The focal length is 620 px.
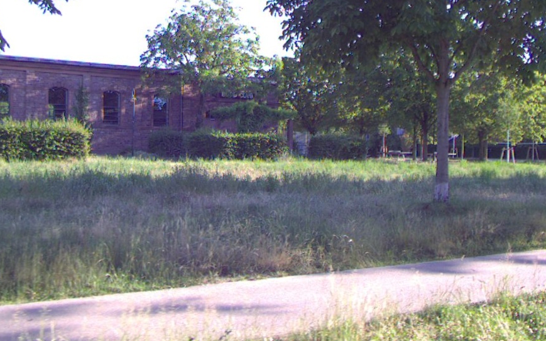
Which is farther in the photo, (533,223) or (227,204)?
(533,223)

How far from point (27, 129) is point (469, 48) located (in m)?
24.5

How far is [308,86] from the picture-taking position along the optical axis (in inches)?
2285

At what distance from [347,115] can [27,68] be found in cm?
2755

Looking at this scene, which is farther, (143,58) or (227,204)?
(143,58)

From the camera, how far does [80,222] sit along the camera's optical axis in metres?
7.03

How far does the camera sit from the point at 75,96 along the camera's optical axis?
45.2 meters

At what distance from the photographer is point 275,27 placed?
11110 millimetres

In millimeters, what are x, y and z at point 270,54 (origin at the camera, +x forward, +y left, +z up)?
(48947, 282, 8795)

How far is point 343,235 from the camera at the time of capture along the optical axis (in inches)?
307

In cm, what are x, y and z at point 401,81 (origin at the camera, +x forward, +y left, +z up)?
(4922, -982, 665)

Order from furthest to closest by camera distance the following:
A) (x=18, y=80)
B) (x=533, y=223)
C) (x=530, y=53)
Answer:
(x=18, y=80), (x=530, y=53), (x=533, y=223)

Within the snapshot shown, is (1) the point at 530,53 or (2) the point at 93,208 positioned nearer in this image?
(2) the point at 93,208

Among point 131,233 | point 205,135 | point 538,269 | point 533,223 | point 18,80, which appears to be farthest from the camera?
point 18,80

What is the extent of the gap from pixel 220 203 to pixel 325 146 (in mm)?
32368

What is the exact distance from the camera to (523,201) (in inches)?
486

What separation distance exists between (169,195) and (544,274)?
516cm

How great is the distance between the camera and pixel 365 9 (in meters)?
10.4

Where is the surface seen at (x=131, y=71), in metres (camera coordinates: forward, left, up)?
(47.77, 11.23, 7.48)

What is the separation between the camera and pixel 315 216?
8098 millimetres

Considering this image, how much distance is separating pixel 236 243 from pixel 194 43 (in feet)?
137

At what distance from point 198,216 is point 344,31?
207 inches

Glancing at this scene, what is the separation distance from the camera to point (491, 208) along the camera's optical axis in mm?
10590
